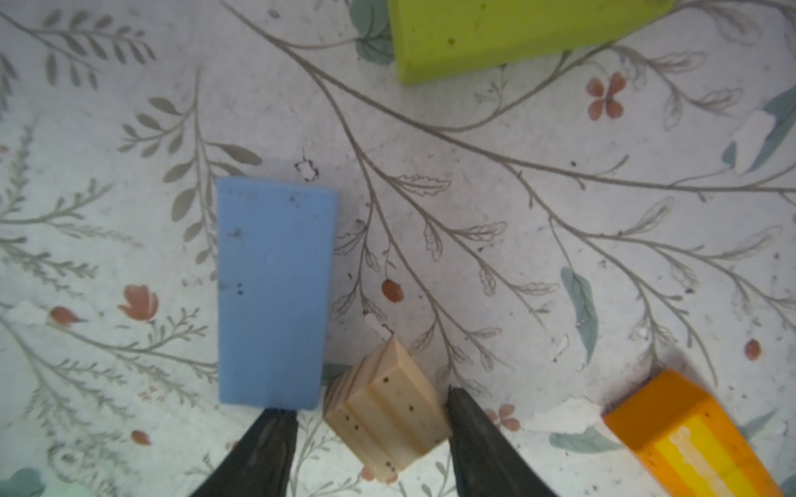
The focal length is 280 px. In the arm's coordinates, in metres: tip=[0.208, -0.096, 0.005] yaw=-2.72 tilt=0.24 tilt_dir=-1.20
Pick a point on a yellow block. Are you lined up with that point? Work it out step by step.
Yellow block: at (670, 423)
Where the gripper would land: (372, 406)
Offset right in the picture ≈ 0.094 m
Offset up in the picture ≈ 0.000 m
Picture right, in the arm's axes = (cos(yaw), sin(yaw)) = (cos(-2.72), sin(-2.72)) = (-0.912, -0.409)
Picture up, in the arm's axes = (-sin(yaw), cos(yaw)) = (0.409, -0.912)
Move = offset right × picture right + offset up × picture up = 0.094 × (-0.912, -0.409) + 0.000 × (0.409, -0.912) = (-0.086, -0.038) m
Target = tip + move = (0.208, -0.096) + (-0.086, -0.038) = (0.122, -0.134) m
Distance to move = √((-0.086)² + (-0.038)²) = 0.094 m
Lined up (within 0.02 m)? 0.094 ≥ 0.02, so no
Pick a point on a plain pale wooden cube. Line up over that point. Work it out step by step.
Plain pale wooden cube: at (382, 402)
Where the gripper would land: (372, 406)
Offset right in the picture ≈ 0.003 m
Offset up in the picture ≈ 0.012 m
Picture right, in the arm's axes = (cos(yaw), sin(yaw)) = (cos(-2.72), sin(-2.72)) = (-0.912, -0.409)
Picture up, in the arm's axes = (-sin(yaw), cos(yaw)) = (0.409, -0.912)
Move = offset right × picture right + offset up × picture up = 0.003 × (-0.912, -0.409) + 0.012 × (0.409, -0.912) = (0.002, -0.012) m
Target = tip + move = (0.208, -0.096) + (0.002, -0.012) = (0.210, -0.108) m
Distance to move = √(0.002² + (-0.012)²) = 0.012 m
Already lined up (within 0.02 m)? 0.012 < 0.02, so yes
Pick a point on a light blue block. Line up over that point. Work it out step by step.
Light blue block: at (255, 349)
Where the gripper would land: (372, 406)
Offset right in the picture ≈ -0.032 m
Offset up in the picture ≈ 0.028 m
Picture right, in the arm's axes = (cos(yaw), sin(yaw)) = (cos(-2.72), sin(-2.72)) = (-0.912, -0.409)
Picture up, in the arm's axes = (-sin(yaw), cos(yaw)) = (0.409, -0.912)
Move = offset right × picture right + offset up × picture up = -0.032 × (-0.912, -0.409) + 0.028 × (0.409, -0.912) = (0.041, -0.012) m
Target = tip + move = (0.208, -0.096) + (0.041, -0.012) = (0.249, -0.108) m
Distance to move = √(0.041² + (-0.012)²) = 0.043 m
Already lined up (within 0.02 m)? 0.043 ≥ 0.02, so no
